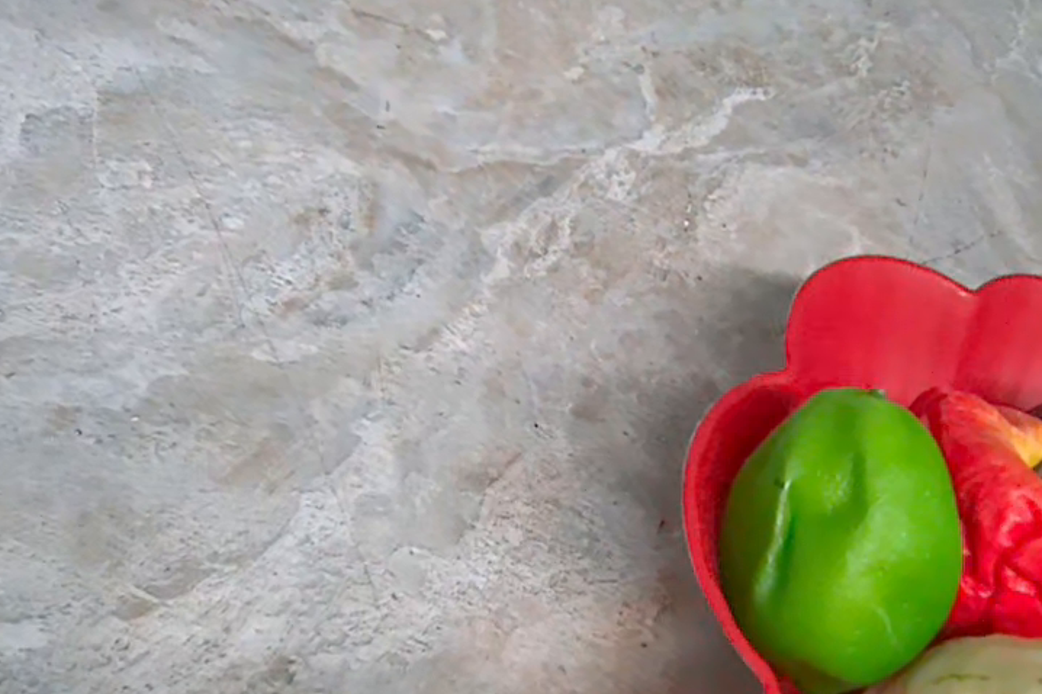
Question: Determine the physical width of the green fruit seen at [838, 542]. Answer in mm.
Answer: 58

